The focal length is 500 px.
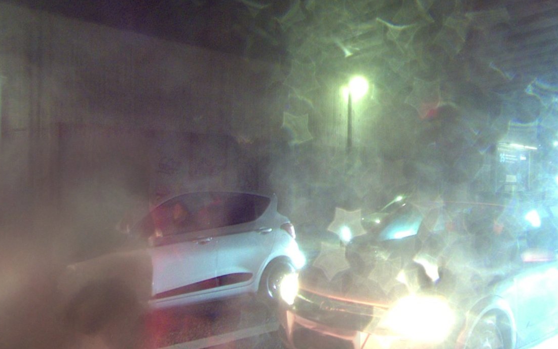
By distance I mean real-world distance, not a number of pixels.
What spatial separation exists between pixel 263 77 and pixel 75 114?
5.36 metres

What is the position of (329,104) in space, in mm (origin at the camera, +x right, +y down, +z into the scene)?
(1616, -2141, 16005)

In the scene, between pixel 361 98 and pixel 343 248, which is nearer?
pixel 343 248

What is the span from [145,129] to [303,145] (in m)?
5.13

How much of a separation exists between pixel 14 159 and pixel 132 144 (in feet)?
8.17

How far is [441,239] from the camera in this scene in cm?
532

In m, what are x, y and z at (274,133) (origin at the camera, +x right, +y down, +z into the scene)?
(-0.11, -1.13, 14.50)

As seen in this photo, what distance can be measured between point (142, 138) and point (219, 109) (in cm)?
235

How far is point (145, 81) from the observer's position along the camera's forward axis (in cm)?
1192

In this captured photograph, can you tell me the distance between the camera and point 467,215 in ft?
17.9

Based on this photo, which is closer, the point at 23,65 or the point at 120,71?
the point at 23,65

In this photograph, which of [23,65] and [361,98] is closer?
[23,65]

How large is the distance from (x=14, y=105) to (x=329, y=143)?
29.7ft

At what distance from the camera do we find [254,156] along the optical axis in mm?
14039

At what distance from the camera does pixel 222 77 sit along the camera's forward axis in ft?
43.8

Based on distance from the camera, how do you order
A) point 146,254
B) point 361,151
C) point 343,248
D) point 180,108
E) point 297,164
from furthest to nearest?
point 361,151 → point 297,164 → point 180,108 → point 146,254 → point 343,248

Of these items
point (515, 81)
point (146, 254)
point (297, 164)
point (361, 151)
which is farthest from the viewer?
point (515, 81)

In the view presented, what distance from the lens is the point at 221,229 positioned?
19.2 feet

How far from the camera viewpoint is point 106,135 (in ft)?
37.1

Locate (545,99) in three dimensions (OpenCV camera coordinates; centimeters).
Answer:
(1215, -327, 2271)

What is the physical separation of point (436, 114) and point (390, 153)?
137 inches

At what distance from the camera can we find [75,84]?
10.9 metres

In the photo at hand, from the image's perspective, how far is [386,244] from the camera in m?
4.56
